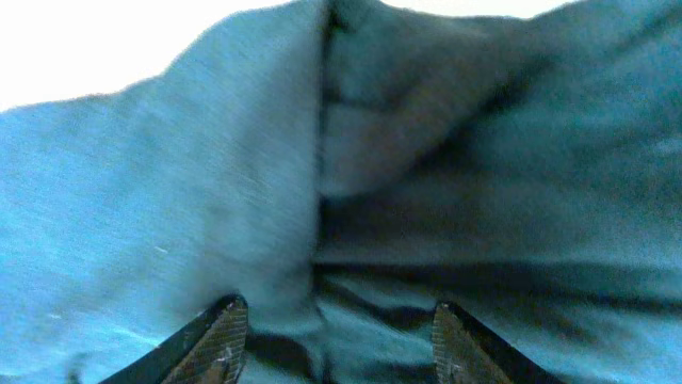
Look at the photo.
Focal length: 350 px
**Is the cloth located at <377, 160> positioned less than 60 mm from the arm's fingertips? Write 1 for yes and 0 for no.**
1

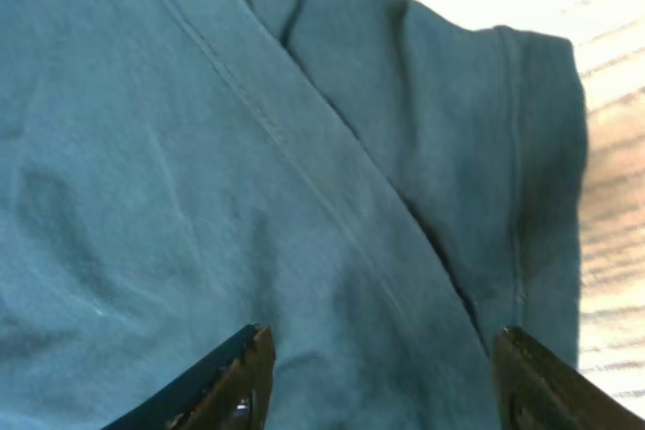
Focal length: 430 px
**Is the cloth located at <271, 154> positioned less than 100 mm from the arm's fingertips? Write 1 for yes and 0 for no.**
1

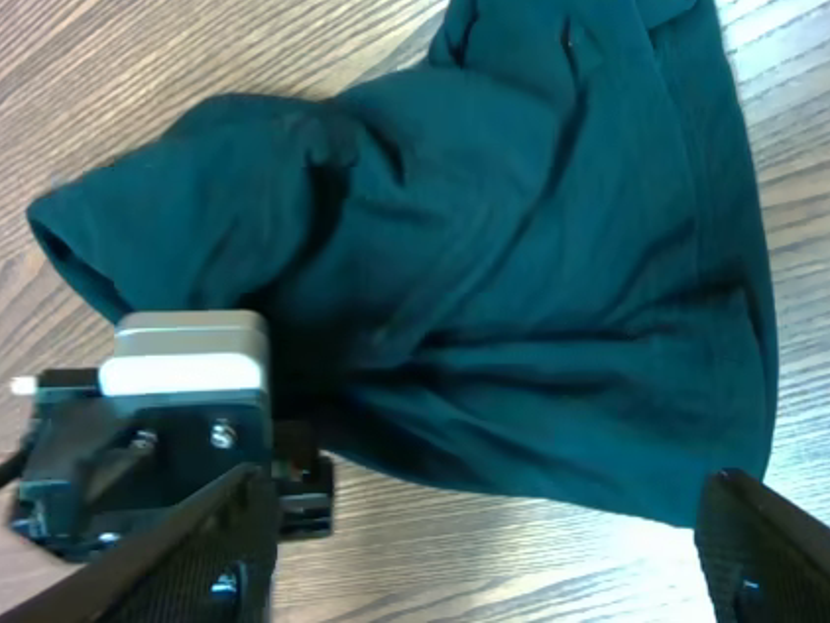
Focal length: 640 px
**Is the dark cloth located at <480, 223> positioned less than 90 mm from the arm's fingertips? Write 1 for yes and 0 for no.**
0

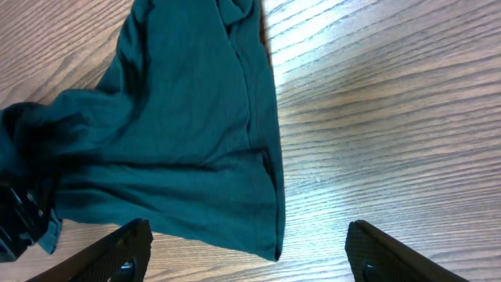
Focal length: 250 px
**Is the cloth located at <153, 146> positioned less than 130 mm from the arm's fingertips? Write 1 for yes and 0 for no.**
0

